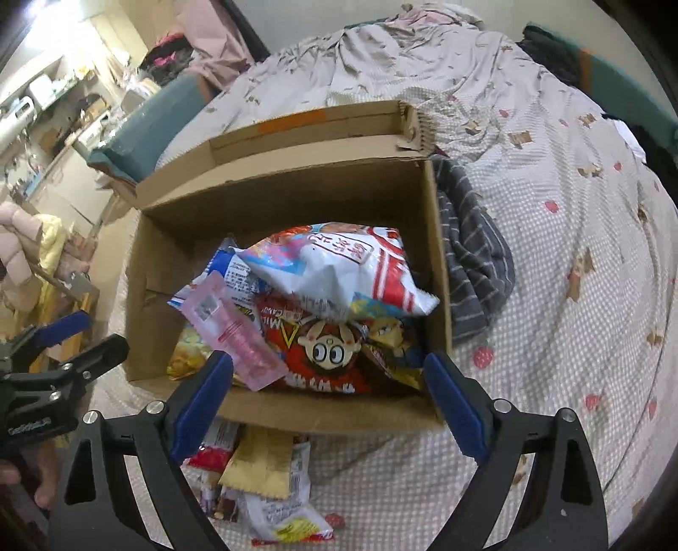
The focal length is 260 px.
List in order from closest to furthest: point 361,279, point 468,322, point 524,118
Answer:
point 361,279
point 468,322
point 524,118

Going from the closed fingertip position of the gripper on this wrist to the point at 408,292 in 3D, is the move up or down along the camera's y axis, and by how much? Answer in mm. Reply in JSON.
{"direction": "up", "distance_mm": 31}

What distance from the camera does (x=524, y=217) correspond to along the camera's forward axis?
9.46 inches

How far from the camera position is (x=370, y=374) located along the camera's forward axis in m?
0.211

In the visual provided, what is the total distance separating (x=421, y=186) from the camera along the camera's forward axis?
0.585 ft

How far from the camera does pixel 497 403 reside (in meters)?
0.066

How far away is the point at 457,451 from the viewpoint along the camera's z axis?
0.168m

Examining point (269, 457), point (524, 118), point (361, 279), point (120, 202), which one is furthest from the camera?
point (120, 202)

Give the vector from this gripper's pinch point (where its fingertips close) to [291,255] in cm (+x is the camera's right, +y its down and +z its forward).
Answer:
(-2.2, -5.1, 1.8)

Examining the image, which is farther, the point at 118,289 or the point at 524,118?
the point at 118,289

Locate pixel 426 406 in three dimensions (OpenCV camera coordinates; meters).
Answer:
(0.073, 0.093, 0.169)

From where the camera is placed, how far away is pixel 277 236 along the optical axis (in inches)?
6.04

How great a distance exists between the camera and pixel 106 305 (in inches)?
45.82

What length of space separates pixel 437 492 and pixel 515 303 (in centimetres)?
19.5

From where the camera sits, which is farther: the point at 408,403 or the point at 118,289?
the point at 118,289

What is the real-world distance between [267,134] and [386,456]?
1.348 ft

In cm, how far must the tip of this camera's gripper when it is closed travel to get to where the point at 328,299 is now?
3.2

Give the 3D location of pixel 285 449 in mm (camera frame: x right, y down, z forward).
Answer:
(-36, 139, 182)

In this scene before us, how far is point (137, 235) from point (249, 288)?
0.144 m

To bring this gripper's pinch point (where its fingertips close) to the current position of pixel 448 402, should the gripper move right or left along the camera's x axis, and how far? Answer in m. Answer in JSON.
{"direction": "right", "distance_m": 0.044}

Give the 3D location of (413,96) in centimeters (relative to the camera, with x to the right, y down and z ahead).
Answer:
(16.7, -36.3, 39.6)

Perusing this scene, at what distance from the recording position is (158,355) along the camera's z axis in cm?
23.6

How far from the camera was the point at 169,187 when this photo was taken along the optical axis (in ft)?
0.866

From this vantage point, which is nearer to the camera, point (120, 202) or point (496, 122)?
point (496, 122)

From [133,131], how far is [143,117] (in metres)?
0.053

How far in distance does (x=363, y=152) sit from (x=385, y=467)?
26.8 cm

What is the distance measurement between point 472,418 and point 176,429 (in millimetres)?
92
